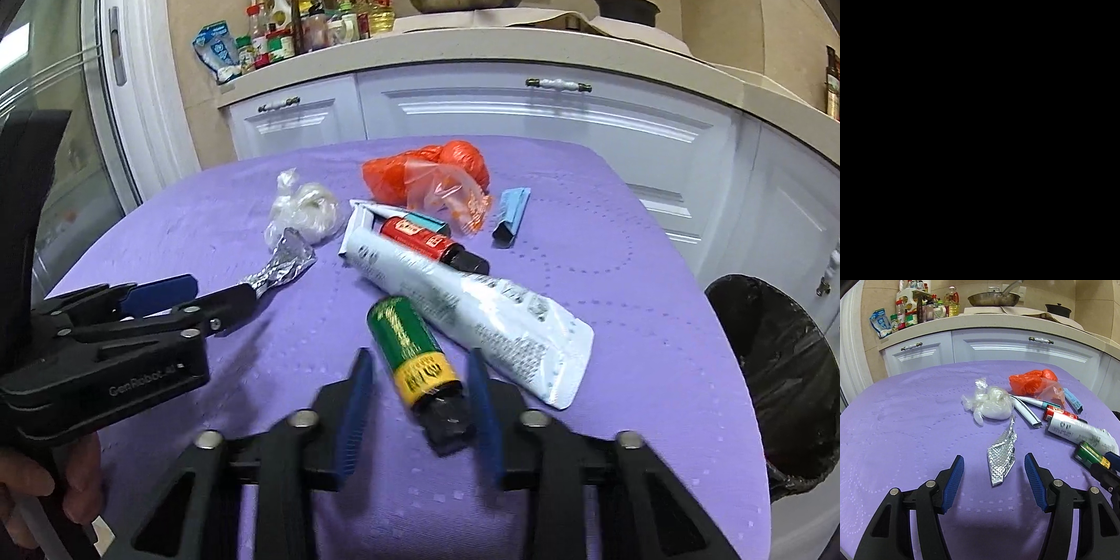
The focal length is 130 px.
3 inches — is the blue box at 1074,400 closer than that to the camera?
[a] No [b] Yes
[a] No
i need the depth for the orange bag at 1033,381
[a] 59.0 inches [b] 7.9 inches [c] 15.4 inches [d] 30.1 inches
[b] 7.9 inches
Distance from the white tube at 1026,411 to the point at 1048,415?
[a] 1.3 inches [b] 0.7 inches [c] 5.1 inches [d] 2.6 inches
[a] 1.3 inches
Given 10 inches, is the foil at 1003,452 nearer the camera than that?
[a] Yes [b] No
[a] Yes
